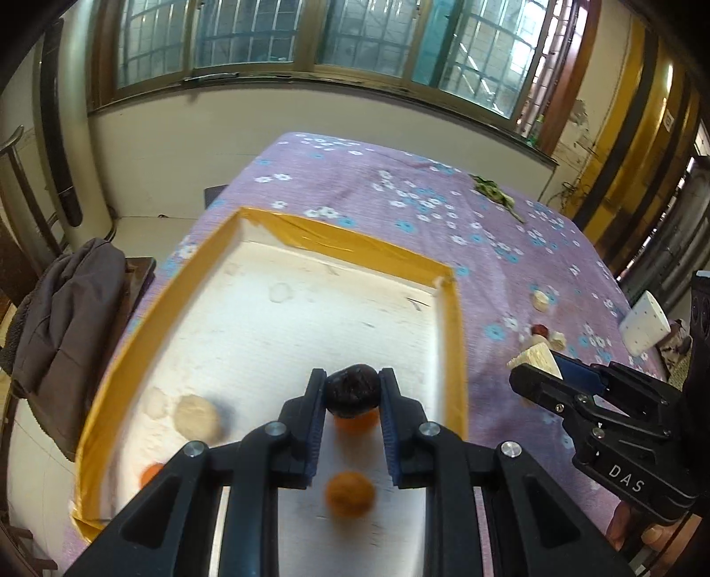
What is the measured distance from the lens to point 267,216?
0.252 m

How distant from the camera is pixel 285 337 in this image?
0.215 metres

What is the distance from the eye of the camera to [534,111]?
3.036 ft

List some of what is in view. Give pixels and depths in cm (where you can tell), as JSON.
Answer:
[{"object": "white dotted cup", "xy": [644, 322]}, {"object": "dark round fruit", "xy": [353, 389], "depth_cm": 10.7}, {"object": "yellow-rimmed tray", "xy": [455, 355], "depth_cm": 20.4}]

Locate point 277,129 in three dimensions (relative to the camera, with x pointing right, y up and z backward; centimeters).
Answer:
(-34.0, 81.9, -104.3)

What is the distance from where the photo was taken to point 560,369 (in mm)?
135

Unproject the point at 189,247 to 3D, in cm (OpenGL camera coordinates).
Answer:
(-17.8, 6.5, -26.0)

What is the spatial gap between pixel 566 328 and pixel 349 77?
1297 millimetres

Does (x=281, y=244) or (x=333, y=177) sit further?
(x=333, y=177)

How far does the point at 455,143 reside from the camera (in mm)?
1058

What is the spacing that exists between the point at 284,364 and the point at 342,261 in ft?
0.413

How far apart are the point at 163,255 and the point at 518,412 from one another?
1.599 metres

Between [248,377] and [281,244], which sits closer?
[248,377]

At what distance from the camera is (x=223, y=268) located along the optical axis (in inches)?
9.64

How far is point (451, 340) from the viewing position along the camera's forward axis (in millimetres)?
218

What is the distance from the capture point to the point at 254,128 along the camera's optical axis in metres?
1.030

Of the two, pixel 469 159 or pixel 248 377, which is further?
pixel 469 159

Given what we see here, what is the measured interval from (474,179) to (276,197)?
0.487 metres
